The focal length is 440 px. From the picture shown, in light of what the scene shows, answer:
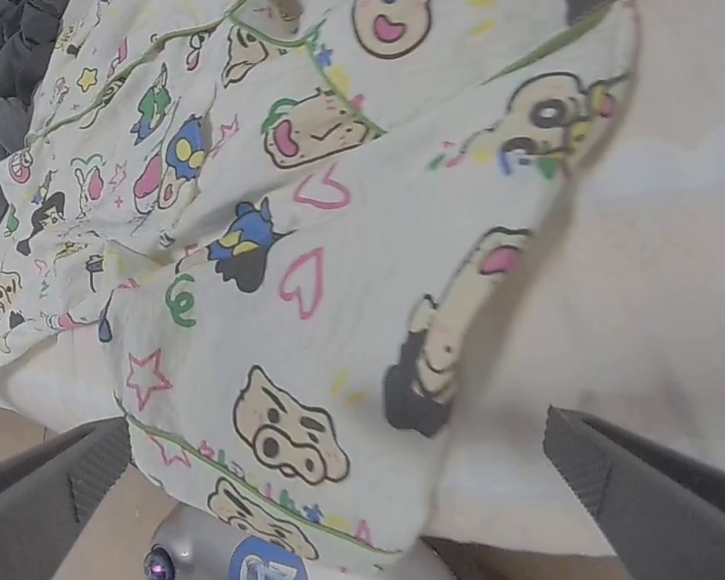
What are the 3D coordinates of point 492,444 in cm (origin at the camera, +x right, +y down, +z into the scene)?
(3.5, 4.2, 11.8)

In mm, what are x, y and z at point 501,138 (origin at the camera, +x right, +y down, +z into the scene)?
(37, -38, 109)

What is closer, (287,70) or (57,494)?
(57,494)

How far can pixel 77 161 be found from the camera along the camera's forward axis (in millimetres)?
282

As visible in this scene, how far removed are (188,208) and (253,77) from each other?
0.07 meters

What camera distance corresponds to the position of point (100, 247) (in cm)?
23.9

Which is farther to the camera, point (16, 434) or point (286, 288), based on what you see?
point (16, 434)

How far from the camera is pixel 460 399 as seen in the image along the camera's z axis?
123 millimetres

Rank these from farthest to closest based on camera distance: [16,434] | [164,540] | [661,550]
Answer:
[16,434] → [164,540] → [661,550]

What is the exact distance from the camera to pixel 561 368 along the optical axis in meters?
0.11

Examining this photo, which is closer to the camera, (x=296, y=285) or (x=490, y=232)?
(x=490, y=232)

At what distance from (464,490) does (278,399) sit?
0.207 feet

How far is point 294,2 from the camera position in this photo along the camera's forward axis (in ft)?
0.58

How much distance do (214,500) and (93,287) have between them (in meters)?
0.15

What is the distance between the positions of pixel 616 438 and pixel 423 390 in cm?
5.2

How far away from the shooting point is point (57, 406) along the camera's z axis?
0.27m

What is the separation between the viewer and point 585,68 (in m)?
0.10

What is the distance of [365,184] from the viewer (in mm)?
135

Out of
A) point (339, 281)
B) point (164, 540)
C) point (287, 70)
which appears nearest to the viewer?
point (339, 281)

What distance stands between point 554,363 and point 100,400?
231 millimetres

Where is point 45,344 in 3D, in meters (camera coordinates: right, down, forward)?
(-0.239, 0.051, 0.294)

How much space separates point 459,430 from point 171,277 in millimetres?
140

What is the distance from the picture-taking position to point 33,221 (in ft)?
1.04
